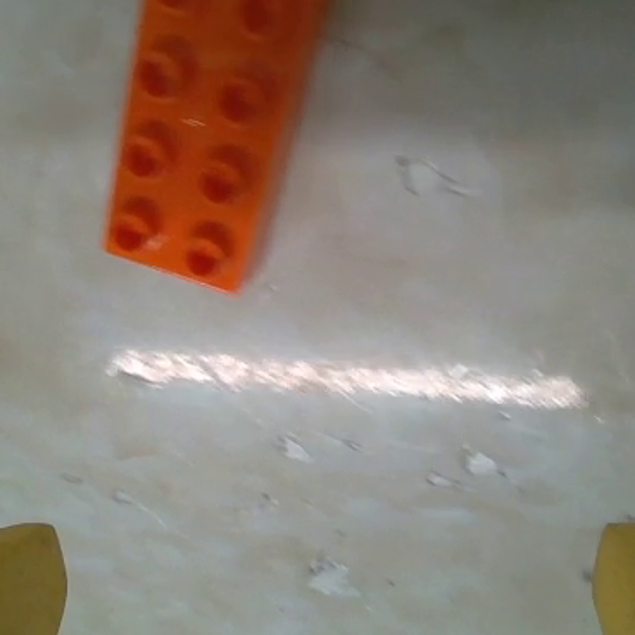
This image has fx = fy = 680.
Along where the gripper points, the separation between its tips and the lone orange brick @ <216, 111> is 6 centimetres.
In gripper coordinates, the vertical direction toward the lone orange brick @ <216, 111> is up.
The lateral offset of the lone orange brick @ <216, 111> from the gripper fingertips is 2 centimetres left.
